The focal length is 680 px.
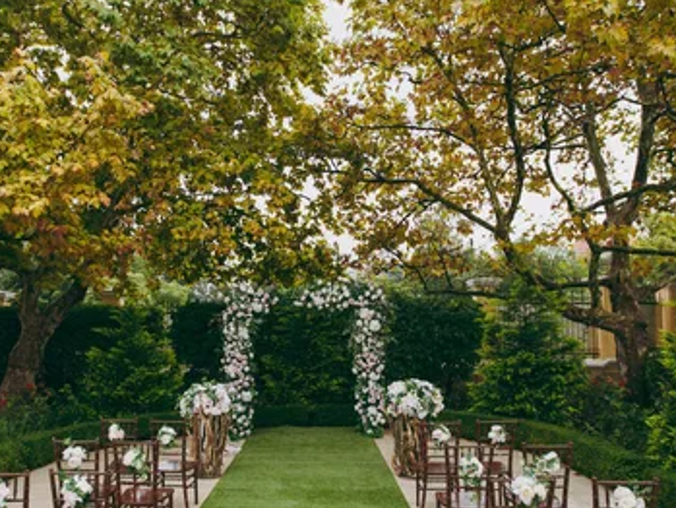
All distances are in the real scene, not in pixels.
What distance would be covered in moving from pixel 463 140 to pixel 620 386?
4754 mm

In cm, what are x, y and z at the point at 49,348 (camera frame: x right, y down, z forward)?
(-570, 186, 1311)

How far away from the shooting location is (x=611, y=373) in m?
13.3

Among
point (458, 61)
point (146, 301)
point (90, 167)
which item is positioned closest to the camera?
point (90, 167)

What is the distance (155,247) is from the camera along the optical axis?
9.97 meters

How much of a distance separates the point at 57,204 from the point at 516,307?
714 centimetres

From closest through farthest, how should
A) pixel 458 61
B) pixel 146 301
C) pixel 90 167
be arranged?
pixel 90 167, pixel 458 61, pixel 146 301

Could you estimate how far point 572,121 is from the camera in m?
9.45

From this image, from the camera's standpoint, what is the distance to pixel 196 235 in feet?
31.4

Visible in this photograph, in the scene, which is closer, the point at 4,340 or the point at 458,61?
the point at 458,61

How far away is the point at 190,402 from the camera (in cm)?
853

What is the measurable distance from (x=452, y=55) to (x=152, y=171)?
14.3 ft

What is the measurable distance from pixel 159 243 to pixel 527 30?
5712 mm

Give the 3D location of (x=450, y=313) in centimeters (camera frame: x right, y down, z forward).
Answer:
(219, 118, 1359)

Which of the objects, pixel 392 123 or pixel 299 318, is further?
pixel 299 318

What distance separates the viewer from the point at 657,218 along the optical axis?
14.0 m

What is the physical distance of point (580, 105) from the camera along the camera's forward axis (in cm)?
979

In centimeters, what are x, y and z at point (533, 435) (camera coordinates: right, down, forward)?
(290, 270, 1026)

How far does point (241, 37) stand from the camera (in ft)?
33.1

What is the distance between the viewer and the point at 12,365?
1106 cm

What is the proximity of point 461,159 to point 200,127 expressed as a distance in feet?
13.5

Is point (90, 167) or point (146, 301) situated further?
point (146, 301)

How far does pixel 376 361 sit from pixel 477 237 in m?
3.06
